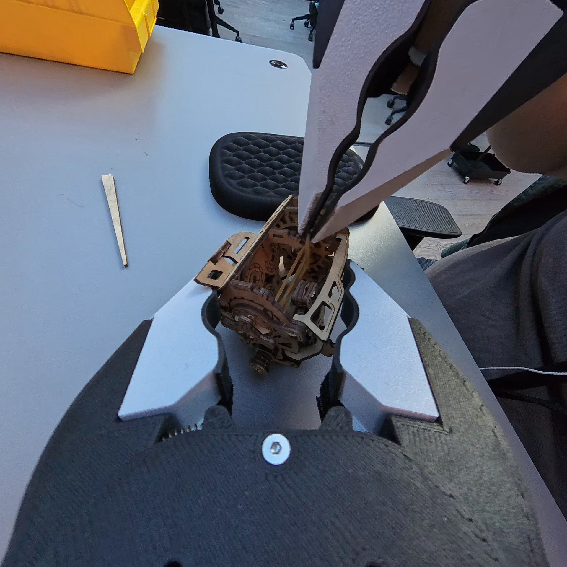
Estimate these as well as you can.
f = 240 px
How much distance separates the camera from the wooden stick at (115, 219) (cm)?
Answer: 19.2
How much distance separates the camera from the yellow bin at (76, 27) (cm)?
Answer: 27.2
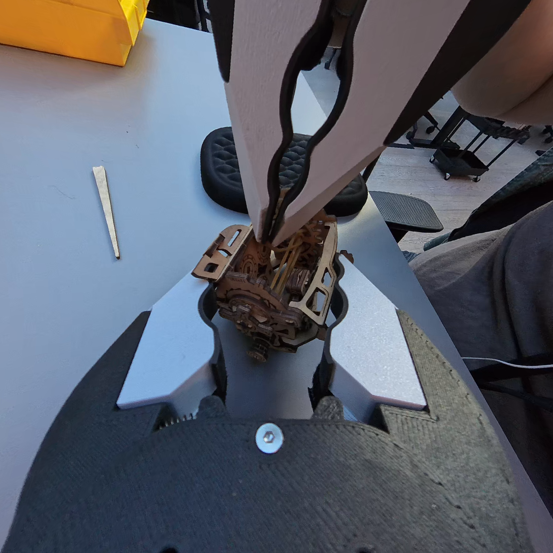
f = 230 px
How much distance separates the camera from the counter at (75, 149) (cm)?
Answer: 21.8
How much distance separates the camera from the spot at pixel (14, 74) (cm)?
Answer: 25.5
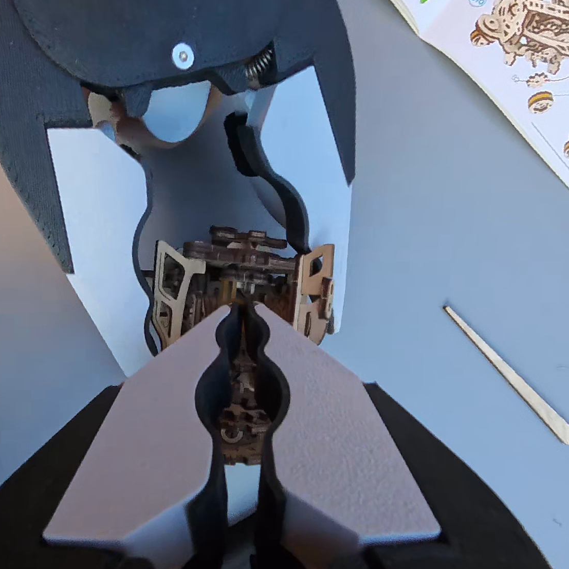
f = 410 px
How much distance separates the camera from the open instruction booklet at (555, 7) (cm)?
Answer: 24.0
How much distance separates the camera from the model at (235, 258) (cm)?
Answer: 15.1
